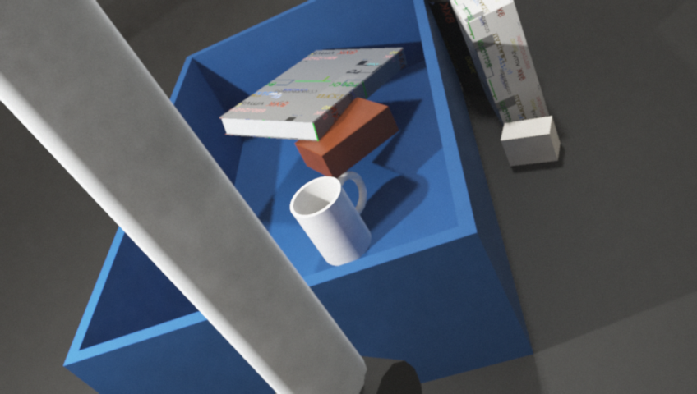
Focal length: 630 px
Question: What's the distance to pixel <395, 303> from the camera position? Answer in a sentence.
Answer: Pixel <395, 303> sits about 0.53 m away.

Question: What's the camera depth reading for the block at <531, 141>? Answer in a sentence.
Answer: The camera is 0.73 m from the block at <531, 141>.

Question: What is the depth value of the mug at <336, 220>? Answer in a sentence.
Answer: I'd say 0.73 m.

Question: Estimate the camera's range to the box at <501, 58>. Tell me briefly.
Answer: 0.75 m from the camera.

Question: Between the book at <313, 93> and the box at <501, 58>, how far is it? Tell me briefly.
Answer: About 0.25 m.

Question: Let me know the depth of the book at <313, 93>. Tell me briefly.
Answer: Around 0.84 m.

Question: What's the z-distance of pixel <436, 237> from the camera? Tell me briefly.
Answer: Looks like 0.49 m.

